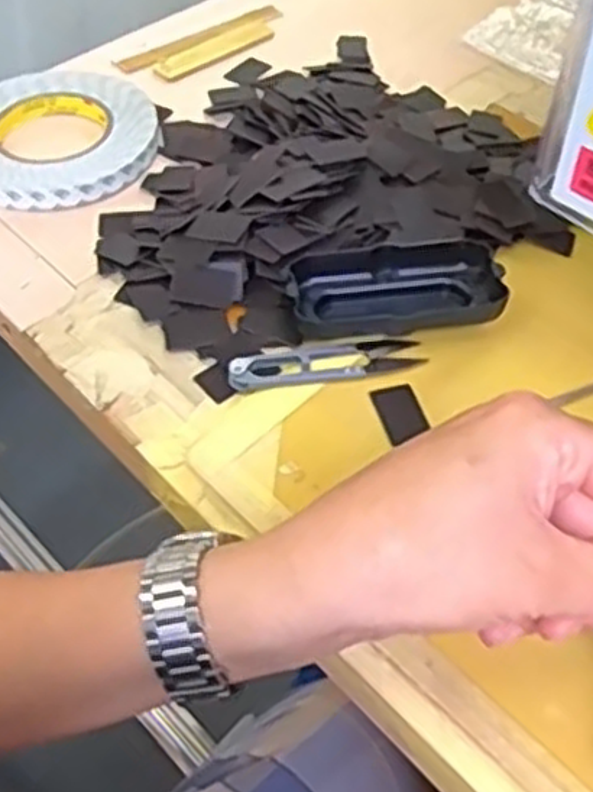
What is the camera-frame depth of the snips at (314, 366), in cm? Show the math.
Edge pixels: (226, 373), (416, 353)
True size across the view ≈ 10.0 cm
Size in the image = sqrt((416 - 226)^2 + (373 - 353)^2) = 191 px
Focal length ≈ 930 px
Distance from the camera = focal length * true size / size in the image = 930 * 10.0 / 191 = 48.7 cm
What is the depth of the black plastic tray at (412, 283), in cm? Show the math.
Edge pixels: (291, 297), (504, 283)
True size across the view ≈ 11.6 cm
Size in the image = sqrt((504 - 291)^2 + (297 - 283)^2) = 213 px
Distance from the camera = focal length * true size / size in the image = 930 * 11.6 / 213 = 50.6 cm
